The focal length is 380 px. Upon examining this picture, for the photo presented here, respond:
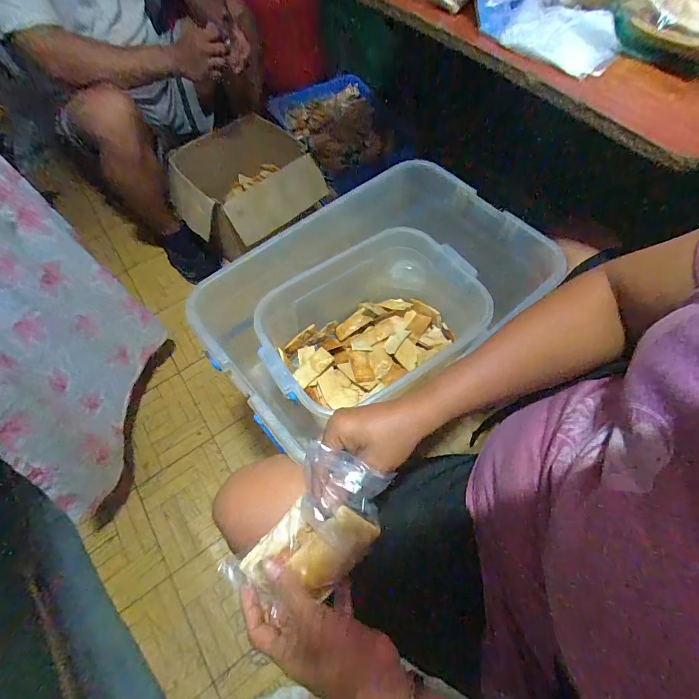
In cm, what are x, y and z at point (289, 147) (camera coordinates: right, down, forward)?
(-19.3, -65.1, 123.7)

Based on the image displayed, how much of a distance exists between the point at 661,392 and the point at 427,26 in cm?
53.6

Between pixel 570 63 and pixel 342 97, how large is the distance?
1390mm

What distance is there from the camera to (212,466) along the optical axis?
935 mm

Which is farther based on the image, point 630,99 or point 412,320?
point 412,320

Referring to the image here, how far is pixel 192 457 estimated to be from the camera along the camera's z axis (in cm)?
94.4

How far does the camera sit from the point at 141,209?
1.093 metres

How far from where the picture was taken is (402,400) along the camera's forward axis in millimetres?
344

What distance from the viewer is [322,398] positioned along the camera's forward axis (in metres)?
0.673

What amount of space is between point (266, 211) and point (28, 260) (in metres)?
0.572

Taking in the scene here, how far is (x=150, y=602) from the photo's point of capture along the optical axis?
0.803 m

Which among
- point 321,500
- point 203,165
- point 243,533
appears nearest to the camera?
point 321,500

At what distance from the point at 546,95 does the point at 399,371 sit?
1.436ft

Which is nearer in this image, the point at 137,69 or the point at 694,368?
the point at 694,368

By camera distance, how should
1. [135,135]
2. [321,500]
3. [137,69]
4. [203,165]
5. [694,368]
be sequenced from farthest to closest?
[203,165] > [135,135] > [137,69] > [321,500] > [694,368]

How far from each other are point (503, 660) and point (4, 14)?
1387mm

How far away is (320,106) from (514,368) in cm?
150.8

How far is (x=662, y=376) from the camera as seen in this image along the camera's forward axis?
0.223 m

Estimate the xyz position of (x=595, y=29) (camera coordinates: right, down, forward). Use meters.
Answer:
(0.280, -0.364, 0.436)

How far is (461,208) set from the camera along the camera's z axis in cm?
64.8

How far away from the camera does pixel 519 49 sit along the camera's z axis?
467 mm

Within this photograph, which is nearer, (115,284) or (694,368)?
(694,368)

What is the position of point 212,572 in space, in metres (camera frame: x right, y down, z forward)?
(-0.302, 0.490, 0.843)
